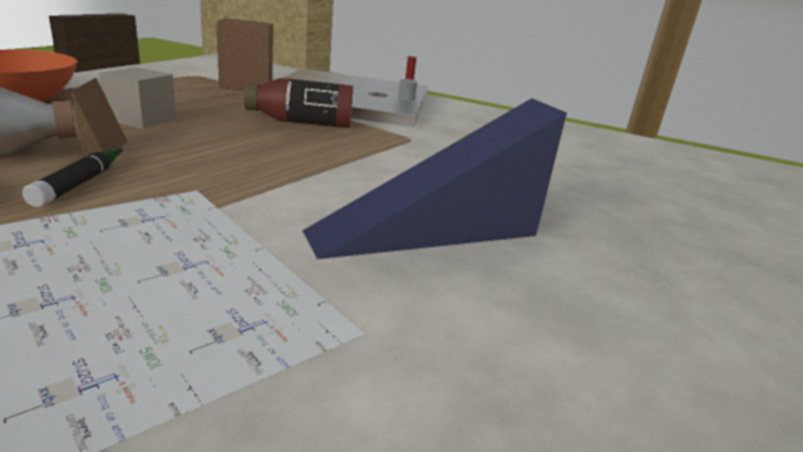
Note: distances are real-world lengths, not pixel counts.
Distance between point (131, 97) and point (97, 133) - 9.4 cm
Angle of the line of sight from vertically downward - 64 deg
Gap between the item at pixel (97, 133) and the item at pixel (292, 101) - 13.5 cm
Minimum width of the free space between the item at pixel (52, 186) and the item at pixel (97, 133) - 0.6 cm
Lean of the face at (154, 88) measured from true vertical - 0 deg
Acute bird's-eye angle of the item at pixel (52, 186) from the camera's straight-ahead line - 1 deg
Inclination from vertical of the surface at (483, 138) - 61 deg
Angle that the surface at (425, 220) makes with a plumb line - 0 deg
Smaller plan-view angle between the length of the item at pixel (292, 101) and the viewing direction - 85 deg
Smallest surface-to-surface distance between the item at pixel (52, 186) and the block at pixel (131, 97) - 8.6 cm
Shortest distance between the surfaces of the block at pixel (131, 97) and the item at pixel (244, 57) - 15.2 cm
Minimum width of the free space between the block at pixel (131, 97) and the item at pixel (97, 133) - 4.1 cm
